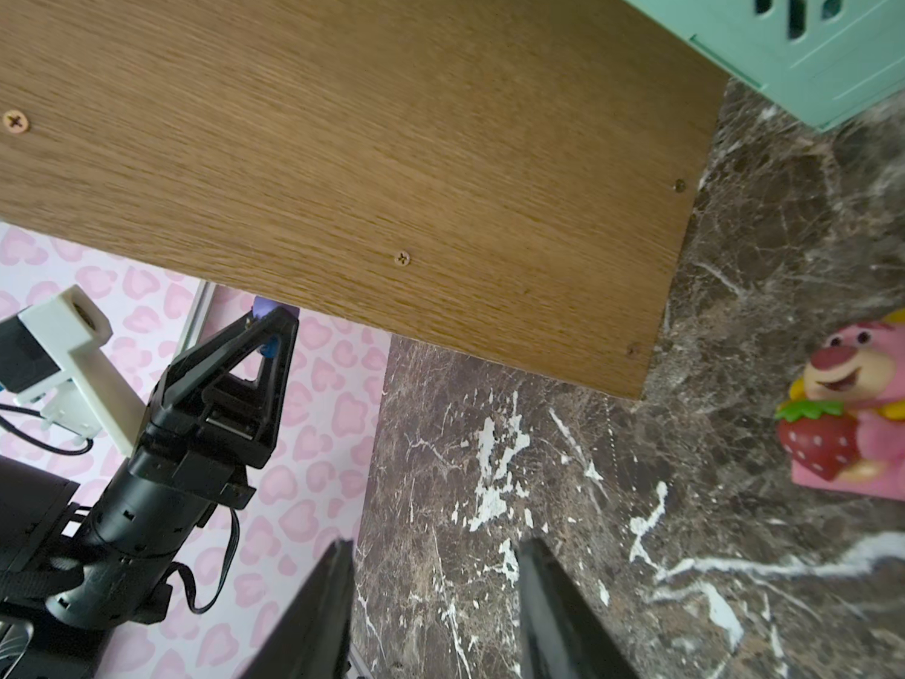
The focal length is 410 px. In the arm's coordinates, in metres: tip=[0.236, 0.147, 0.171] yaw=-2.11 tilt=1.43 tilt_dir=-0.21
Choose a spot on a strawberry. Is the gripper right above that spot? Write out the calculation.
Strawberry: at (823, 443)
Going straight down, the gripper lands at: (861, 627)
Error right in the image ≈ 0.038 m, ignoring height (the point only appears left of the landing spot because of the viewpoint)
Error up in the image ≈ 0.037 m
Image right, in the arm's axes = (cos(yaw), sin(yaw)) = (cos(-2.11), sin(-2.11)) = (-0.513, -0.858)
Image up, in the arm's axes = (-sin(yaw), cos(yaw)) = (0.858, -0.513)
Move = error right × image right + error up × image up = 0.038 × (-0.513, -0.858) + 0.037 × (0.858, -0.513) = (0.012, -0.052) m
New position = tip + move = (0.236, 0.147) + (0.012, -0.052) = (0.248, 0.095) m
Length of the move = √(0.012² + (-0.052)²) = 0.053 m
Lined up (within 0.02 m)? 0.053 ≥ 0.02, so no
